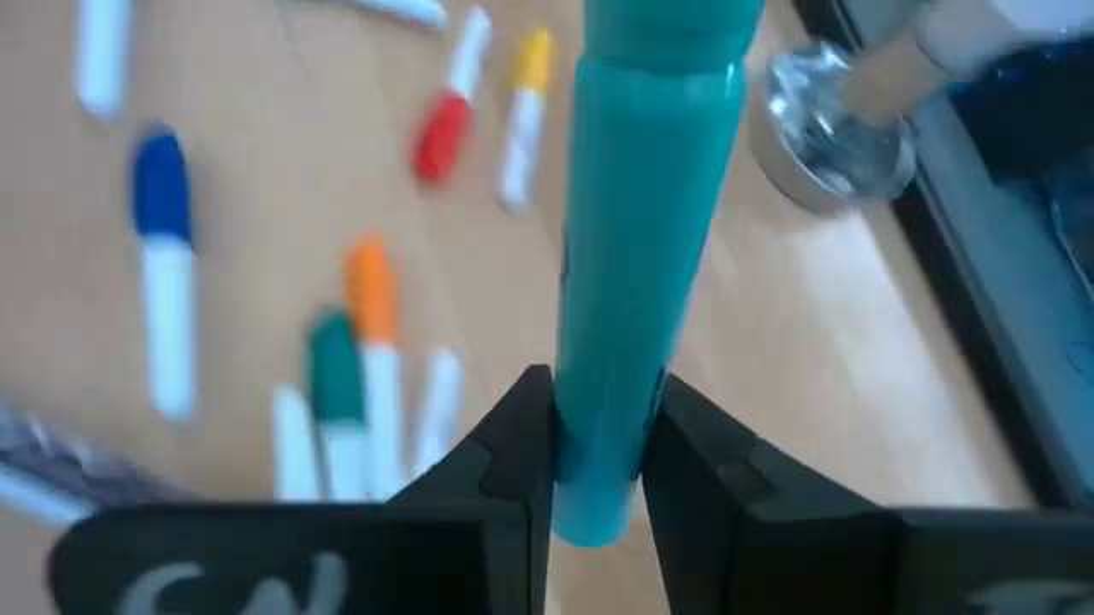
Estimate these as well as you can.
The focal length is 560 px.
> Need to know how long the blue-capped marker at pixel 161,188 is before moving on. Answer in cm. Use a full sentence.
The length of the blue-capped marker at pixel 161,188 is about 9.0 cm.
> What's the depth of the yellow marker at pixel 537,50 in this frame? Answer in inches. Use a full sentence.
The depth of the yellow marker at pixel 537,50 is 9.6 in.
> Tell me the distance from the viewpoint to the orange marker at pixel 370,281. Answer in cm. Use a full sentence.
The range from the camera to the orange marker at pixel 370,281 is 18.2 cm.
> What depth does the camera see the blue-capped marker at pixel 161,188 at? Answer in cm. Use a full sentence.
The blue-capped marker at pixel 161,188 appears at a camera distance of 16.3 cm.
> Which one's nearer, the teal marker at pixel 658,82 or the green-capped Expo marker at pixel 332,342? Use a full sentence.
Checking the teal marker at pixel 658,82 against the green-capped Expo marker at pixel 332,342, the one with less depth is the teal marker.
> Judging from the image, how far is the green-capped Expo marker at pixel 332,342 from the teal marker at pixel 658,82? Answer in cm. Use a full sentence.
From the green-capped Expo marker at pixel 332,342 to the teal marker at pixel 658,82 it is 14.6 cm.
